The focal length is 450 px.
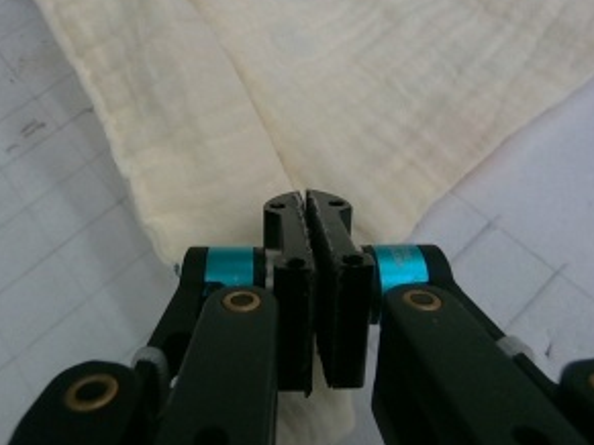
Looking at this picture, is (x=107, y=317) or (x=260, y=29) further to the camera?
(x=260, y=29)

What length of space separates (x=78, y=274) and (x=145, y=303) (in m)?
0.022

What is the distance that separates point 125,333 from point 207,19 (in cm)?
11.6

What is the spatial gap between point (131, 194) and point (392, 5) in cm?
11.4

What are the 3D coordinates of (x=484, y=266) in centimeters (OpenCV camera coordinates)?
(4.7, 1.1, 11.8)

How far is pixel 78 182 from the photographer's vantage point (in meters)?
0.132

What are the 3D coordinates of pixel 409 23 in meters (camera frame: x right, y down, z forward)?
(0.039, -0.069, 0.157)

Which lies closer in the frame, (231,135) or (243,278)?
(243,278)

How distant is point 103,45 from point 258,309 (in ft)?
0.373

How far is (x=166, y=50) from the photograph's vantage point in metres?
0.122

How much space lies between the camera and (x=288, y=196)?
98 mm

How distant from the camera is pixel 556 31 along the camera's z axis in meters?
0.152

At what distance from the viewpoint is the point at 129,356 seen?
10.9cm

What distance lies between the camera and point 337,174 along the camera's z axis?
5.16 inches

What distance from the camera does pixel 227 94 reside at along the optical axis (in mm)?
115

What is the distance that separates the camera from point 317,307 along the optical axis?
0.086 meters

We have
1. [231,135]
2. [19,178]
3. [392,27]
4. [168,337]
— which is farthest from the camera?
[392,27]

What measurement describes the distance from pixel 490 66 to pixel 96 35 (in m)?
0.128

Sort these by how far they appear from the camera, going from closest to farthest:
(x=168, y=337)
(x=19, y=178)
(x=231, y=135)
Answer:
(x=168, y=337) < (x=231, y=135) < (x=19, y=178)

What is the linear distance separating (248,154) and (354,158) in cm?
4.0

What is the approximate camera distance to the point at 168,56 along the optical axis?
0.121m

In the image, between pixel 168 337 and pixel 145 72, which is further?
pixel 145 72

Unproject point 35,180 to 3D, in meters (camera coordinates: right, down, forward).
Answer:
(-0.083, -0.013, 0.133)
